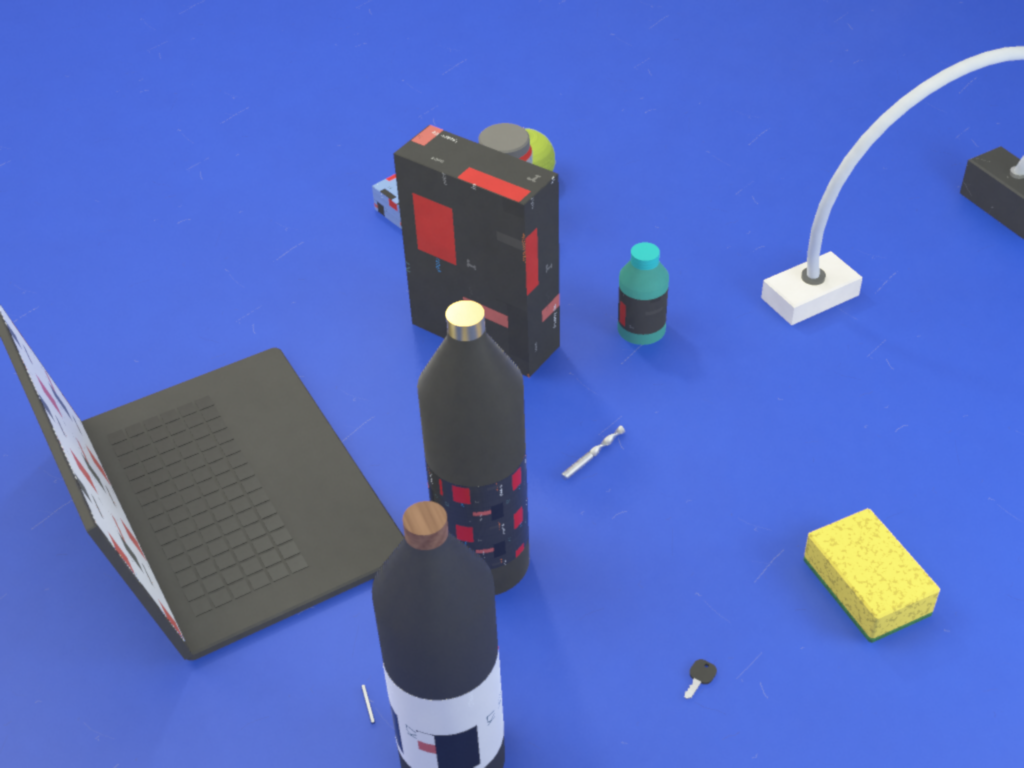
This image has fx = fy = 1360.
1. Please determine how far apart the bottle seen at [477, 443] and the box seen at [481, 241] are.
about 1.0ft
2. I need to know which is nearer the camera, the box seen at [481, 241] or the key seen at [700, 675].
the key
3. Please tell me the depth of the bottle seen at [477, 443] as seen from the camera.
about 3.6ft
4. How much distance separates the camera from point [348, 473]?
about 4.4ft
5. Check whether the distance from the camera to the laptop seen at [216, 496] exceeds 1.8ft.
yes
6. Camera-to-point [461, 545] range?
about 3.1ft
